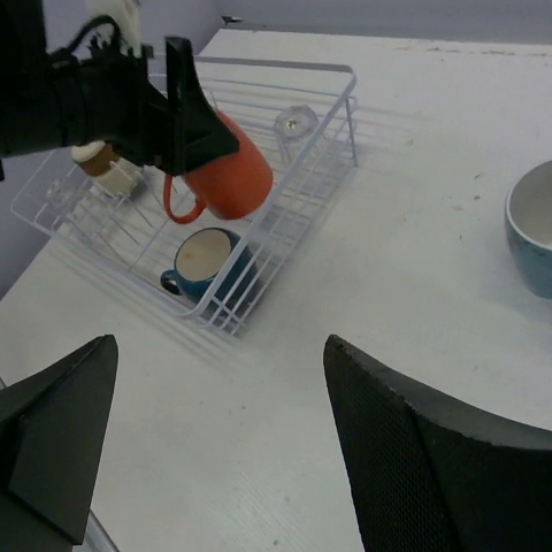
Q: How far forward until the jaws are level with the orange mug near (231, 186)?
A: 0.271 meters
Q: How far left/right must the TCP travel to sit in line with the dark-blue mug near (201, 258)?
A: 0.019 meters left
Q: Is the light-blue mug near (543, 204) less than 0.1 meters from where the fingers end? (Y/N)
A: N
Q: How far should the hand move laterally to line up with the orange mug near (231, 186)?
A: 0.010 meters right
Q: remaining fingertip advance to the dark-blue mug near (201, 258)?
A: 0.225 meters
